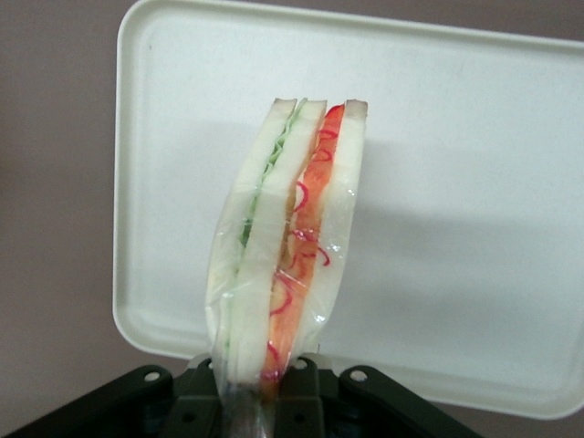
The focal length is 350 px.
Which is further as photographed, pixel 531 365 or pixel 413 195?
pixel 531 365

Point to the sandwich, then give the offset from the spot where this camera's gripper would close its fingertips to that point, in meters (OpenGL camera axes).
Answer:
(287,246), offset (0.010, 0.044, 0.031)

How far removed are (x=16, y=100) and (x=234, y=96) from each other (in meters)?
0.169

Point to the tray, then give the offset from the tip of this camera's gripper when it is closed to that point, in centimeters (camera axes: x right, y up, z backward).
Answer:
(456, 182), offset (12.7, 8.1, -8.6)

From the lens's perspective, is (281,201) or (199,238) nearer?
(281,201)

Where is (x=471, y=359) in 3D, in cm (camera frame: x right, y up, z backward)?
(14.0, -10.7, -27.8)

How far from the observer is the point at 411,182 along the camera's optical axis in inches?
9.95

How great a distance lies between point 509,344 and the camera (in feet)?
0.896

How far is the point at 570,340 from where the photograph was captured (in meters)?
0.268

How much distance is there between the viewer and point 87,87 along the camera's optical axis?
26.0 cm

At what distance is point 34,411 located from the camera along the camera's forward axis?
0.330m

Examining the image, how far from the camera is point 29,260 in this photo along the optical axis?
296 mm

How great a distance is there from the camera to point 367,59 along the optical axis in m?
0.238

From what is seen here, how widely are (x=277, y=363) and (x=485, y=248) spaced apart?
0.205 metres

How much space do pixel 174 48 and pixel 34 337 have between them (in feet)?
0.903

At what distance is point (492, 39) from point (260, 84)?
0.504ft

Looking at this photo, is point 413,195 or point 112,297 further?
point 112,297

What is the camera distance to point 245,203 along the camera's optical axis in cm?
14.3

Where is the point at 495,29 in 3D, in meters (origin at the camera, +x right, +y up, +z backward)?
(0.130, 0.126, -0.228)
